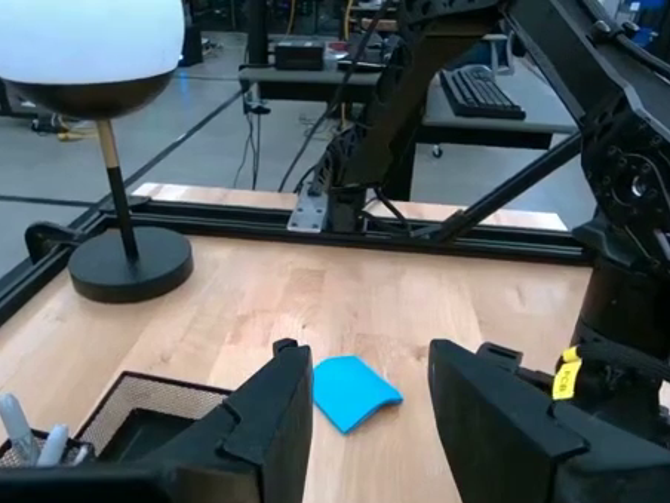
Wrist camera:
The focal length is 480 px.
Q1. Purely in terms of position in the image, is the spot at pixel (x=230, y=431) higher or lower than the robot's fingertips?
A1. Lower

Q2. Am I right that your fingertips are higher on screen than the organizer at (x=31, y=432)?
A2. Yes

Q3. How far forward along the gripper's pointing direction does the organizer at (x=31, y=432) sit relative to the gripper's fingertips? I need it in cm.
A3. 14.5 cm

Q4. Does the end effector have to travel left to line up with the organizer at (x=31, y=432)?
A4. Yes

